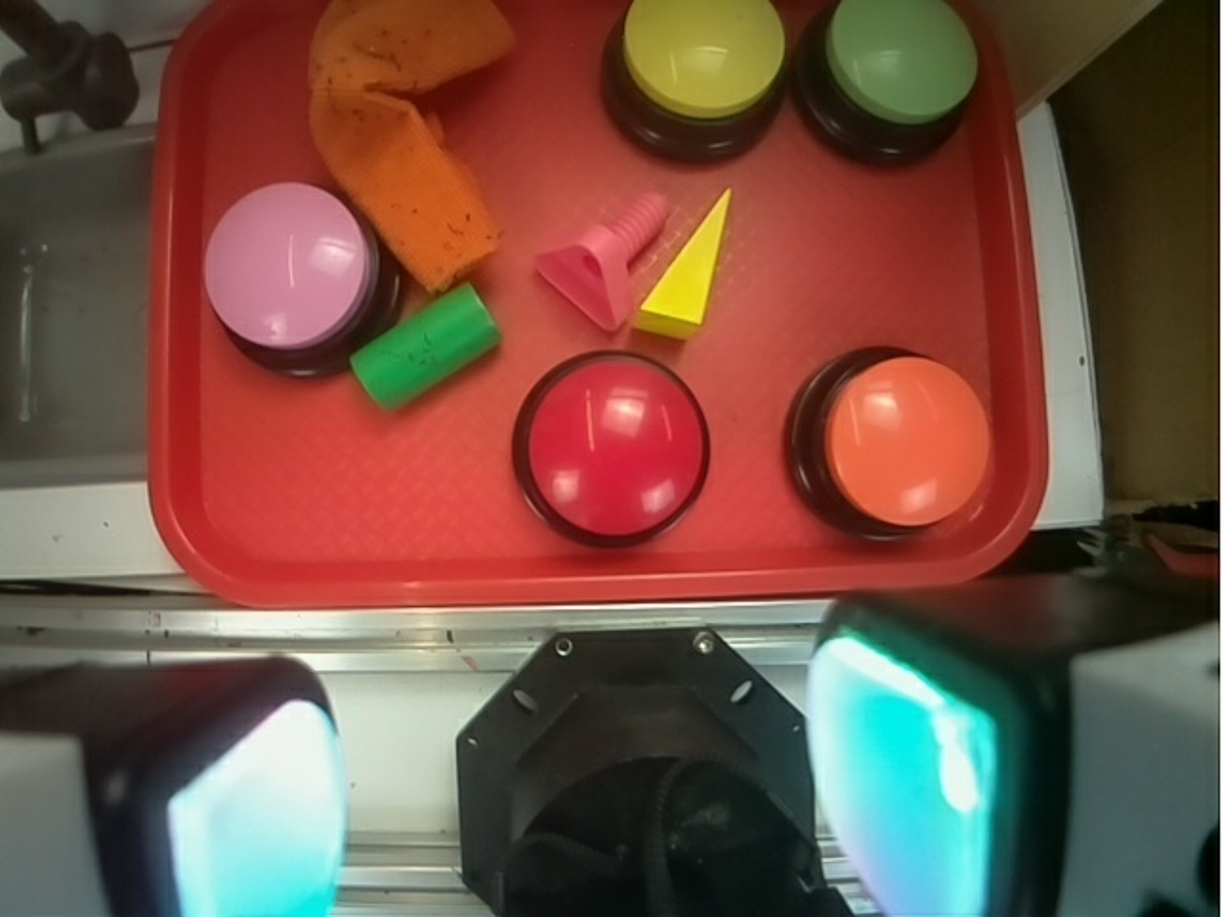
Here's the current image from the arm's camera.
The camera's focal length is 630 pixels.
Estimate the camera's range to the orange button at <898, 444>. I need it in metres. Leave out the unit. 0.259
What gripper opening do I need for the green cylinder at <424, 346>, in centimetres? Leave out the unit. 3.0
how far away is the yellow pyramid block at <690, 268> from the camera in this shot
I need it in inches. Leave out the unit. 10.2
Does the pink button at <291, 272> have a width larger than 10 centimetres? no
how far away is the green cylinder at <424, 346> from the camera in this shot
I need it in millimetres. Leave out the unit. 266
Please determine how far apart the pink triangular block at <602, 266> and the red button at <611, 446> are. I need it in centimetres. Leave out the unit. 7.2
